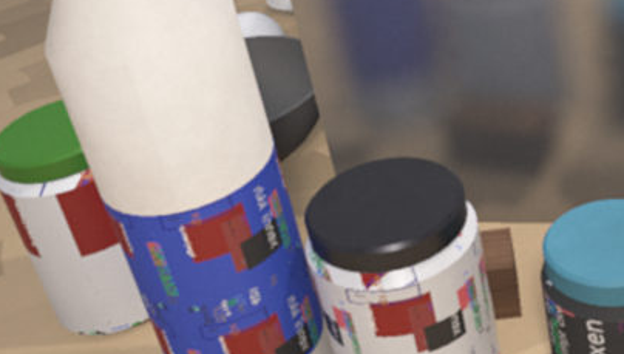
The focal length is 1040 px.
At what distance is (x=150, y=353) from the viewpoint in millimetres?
651

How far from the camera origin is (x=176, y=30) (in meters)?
0.45

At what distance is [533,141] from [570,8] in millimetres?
94

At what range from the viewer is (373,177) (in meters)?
0.52

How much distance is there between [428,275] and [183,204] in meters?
0.12

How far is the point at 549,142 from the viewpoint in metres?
0.63

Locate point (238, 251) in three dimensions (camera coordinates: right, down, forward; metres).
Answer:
(-0.035, 0.035, 0.501)

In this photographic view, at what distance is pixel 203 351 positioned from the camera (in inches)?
20.83

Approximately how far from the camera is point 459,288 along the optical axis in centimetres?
48.9

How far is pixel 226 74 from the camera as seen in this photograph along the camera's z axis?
46.7 centimetres

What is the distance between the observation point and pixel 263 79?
34.22 inches

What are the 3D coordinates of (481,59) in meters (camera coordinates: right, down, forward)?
(0.101, -0.070, 0.613)
